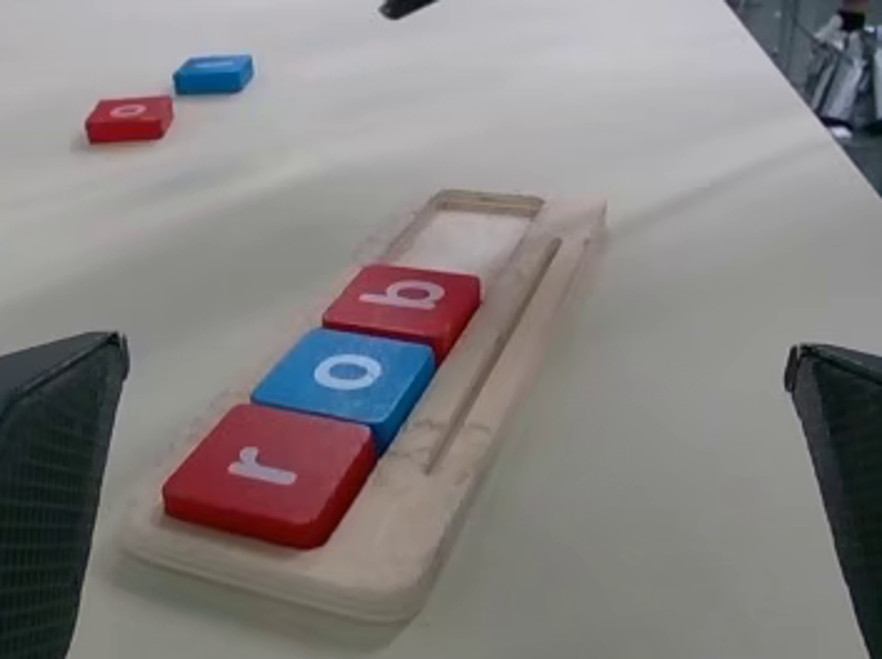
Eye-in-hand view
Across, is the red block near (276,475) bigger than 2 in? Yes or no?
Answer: No.
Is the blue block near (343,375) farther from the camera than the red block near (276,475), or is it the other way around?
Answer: The blue block.
